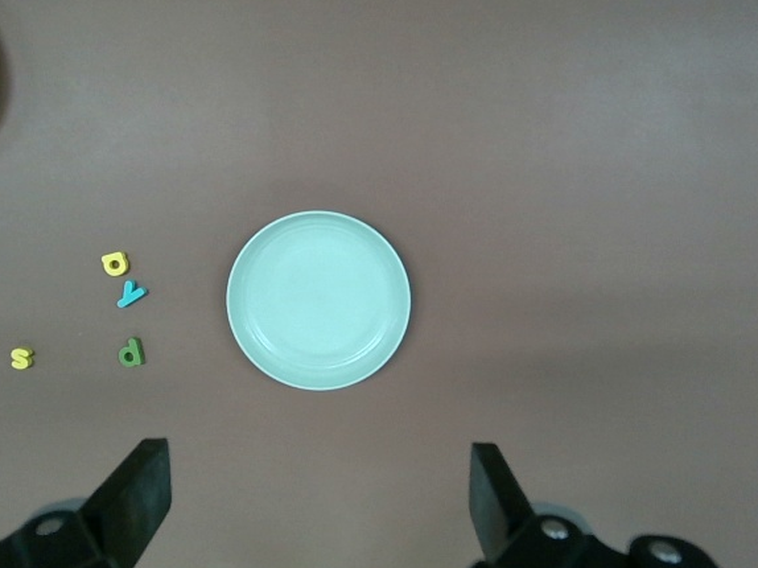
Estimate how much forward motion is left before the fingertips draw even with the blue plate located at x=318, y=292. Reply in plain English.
408mm ahead.
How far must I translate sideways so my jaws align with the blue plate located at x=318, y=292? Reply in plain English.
29mm left.
